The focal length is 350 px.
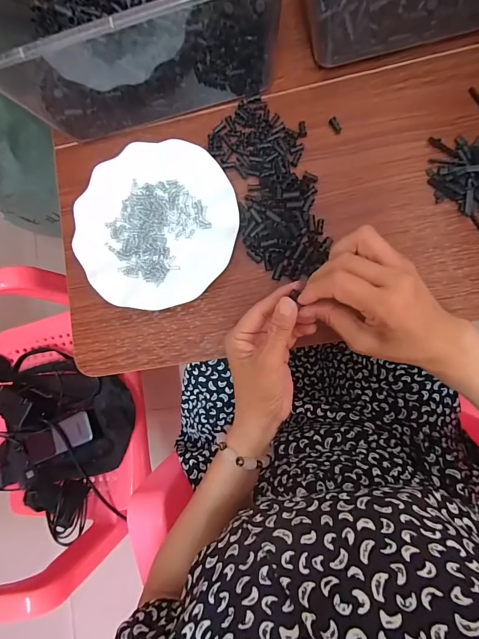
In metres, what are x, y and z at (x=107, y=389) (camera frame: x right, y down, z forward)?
(-0.226, 0.119, 0.595)

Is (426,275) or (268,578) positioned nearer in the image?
(268,578)

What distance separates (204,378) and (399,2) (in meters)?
0.449

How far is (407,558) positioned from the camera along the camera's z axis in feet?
0.681

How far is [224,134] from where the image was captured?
403mm

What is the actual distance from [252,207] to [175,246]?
98 millimetres

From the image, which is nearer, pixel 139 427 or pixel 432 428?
pixel 432 428

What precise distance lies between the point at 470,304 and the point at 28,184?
30.72 inches

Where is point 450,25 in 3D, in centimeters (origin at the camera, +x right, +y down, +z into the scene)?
(20.7, -28.9, 34.2)

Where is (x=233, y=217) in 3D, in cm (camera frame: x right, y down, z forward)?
(-0.6, -11.0, 37.7)

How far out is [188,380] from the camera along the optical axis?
495 millimetres

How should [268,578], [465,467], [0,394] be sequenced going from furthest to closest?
[0,394], [465,467], [268,578]

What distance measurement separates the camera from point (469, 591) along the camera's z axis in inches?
7.39

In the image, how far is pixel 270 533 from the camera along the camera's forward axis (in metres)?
0.246

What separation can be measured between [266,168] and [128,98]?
0.163 metres

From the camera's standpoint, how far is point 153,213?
15.90 inches

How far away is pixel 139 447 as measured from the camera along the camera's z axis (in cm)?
63.3

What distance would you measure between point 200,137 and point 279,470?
39.5cm

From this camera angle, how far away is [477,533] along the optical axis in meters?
0.255

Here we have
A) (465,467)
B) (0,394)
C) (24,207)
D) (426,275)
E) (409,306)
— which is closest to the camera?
(409,306)

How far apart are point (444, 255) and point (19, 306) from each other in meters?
1.193

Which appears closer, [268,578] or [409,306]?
[268,578]

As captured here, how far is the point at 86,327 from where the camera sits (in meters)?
0.415
